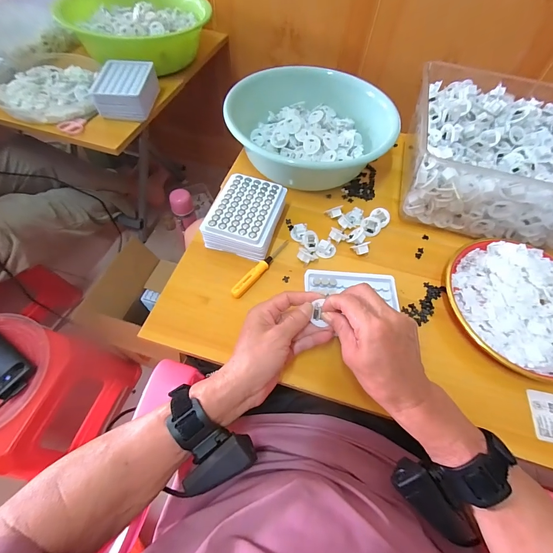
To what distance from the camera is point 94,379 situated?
66.7cm

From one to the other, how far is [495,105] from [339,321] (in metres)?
0.458

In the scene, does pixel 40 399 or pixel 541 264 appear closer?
pixel 541 264

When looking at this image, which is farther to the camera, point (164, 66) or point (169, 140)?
point (169, 140)

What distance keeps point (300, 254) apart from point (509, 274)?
1.013 feet

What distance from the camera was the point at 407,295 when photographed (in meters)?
0.452

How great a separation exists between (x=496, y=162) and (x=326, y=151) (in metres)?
0.279

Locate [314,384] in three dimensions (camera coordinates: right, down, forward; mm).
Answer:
(48, 136, 383)

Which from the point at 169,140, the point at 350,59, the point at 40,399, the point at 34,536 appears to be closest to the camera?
the point at 34,536

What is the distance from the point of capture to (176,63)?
0.651 m

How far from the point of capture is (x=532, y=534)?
246 millimetres

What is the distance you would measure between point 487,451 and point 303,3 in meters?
0.931

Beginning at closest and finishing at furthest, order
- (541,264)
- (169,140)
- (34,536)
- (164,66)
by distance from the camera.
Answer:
(34,536)
(541,264)
(164,66)
(169,140)

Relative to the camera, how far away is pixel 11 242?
2.117ft

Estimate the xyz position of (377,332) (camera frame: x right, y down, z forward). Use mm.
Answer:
(96, 54, 287)

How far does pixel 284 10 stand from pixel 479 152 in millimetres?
599

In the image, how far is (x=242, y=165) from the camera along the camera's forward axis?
23.19 inches

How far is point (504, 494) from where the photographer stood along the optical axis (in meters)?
0.257

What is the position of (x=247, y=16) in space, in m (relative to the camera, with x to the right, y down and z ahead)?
(-0.074, -0.656, 0.764)

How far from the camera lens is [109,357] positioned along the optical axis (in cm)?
70.4

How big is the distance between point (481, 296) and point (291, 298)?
292 mm

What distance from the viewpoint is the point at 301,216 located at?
0.517 meters

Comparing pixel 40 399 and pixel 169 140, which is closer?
pixel 40 399
